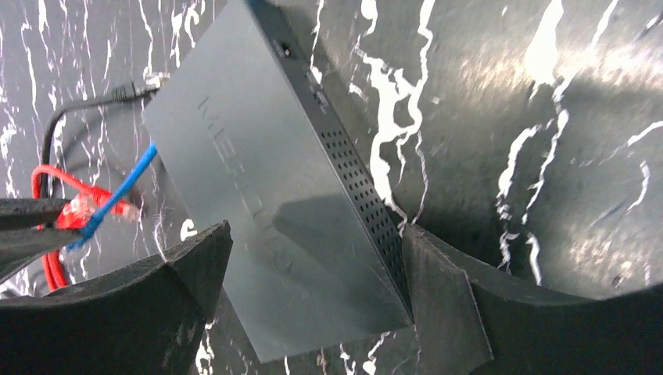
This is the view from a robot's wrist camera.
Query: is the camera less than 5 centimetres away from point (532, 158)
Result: No.
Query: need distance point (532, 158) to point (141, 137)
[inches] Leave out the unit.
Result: 9.6
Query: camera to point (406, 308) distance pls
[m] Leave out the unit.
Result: 0.134
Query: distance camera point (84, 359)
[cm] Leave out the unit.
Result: 6.1
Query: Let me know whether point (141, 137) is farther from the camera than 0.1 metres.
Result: Yes.
